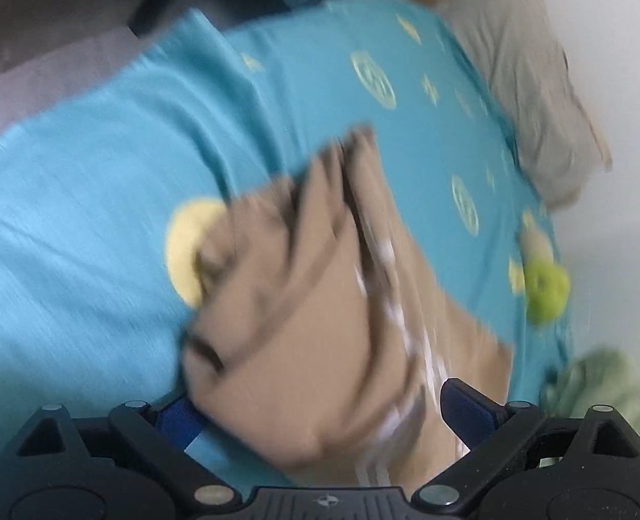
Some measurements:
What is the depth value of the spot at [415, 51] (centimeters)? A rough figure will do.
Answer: 60 cm.
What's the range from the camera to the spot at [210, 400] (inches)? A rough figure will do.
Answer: 5 in.
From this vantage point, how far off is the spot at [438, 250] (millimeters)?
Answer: 371 mm.
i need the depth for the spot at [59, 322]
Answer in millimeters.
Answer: 121 mm.
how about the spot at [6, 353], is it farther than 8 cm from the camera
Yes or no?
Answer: Yes.
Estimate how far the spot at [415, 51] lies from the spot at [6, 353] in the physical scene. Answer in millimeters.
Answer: 704 mm.
